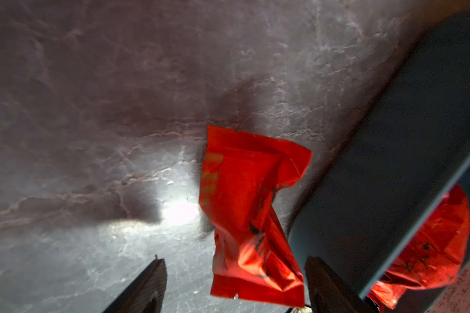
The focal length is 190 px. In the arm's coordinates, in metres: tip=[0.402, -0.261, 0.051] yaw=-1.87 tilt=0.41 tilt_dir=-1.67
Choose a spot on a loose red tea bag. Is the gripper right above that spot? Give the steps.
Loose red tea bag: pixel (246, 212)
Where the gripper would land: (236, 267)
Gap right in the image ≈ 0.004 m
Gap up in the image ≈ 0.032 m
Image right, in the arm's axes = (cos(yaw), sin(yaw)) = (cos(-1.87), sin(-1.87)) = (-0.295, -0.956)
Image up, in the arm's axes = (-sin(yaw), cos(yaw)) = (0.956, -0.295)
Move = gap right · image right + gap up · image up = 0.004 · (-0.295, -0.956) + 0.032 · (0.956, -0.295) = (0.029, -0.013) m
Target = tip + move = (0.402, -0.261) + (0.029, -0.013) = (0.431, -0.274) m
Distance to move = √(0.029² + (-0.013)²) = 0.032 m
Lined up (within 0.02 m)? 0.032 ≥ 0.02, so no
